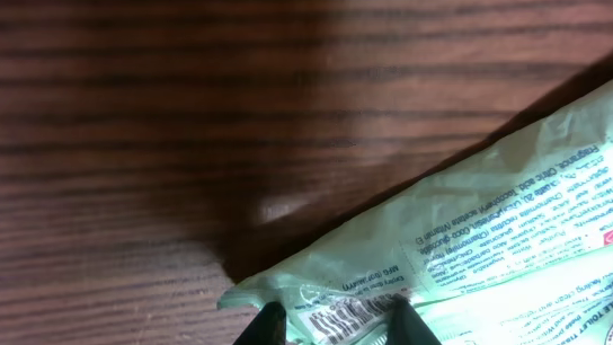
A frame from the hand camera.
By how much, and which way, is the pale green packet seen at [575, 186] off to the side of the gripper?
Right by 0.057 m.
